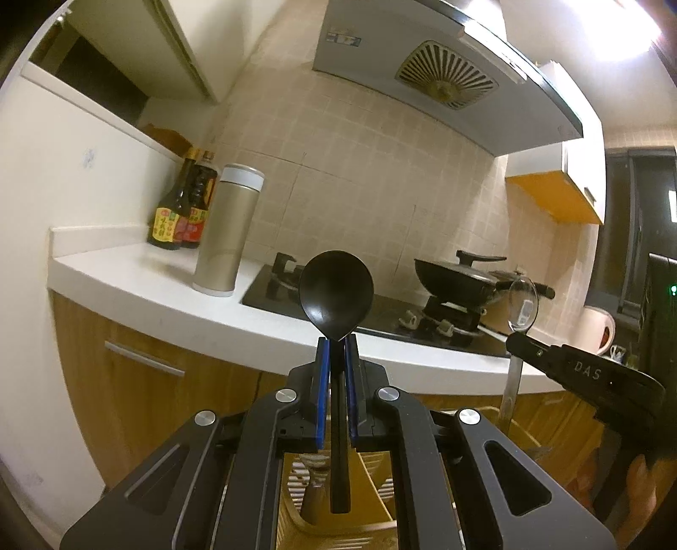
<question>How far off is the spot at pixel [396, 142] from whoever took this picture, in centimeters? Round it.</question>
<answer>Maybe 87 centimeters.</answer>
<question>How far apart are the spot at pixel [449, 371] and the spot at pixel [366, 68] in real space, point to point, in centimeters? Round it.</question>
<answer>Best guess: 97 centimeters.</answer>
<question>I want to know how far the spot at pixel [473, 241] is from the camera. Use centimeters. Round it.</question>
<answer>Estimated at 100 centimeters.</answer>
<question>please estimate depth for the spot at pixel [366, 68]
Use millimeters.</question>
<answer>The spot at pixel [366, 68] sits about 700 millimeters away.</answer>
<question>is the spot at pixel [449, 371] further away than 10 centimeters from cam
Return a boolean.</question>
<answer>true</answer>
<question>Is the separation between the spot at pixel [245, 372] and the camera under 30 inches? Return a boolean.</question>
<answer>true</answer>
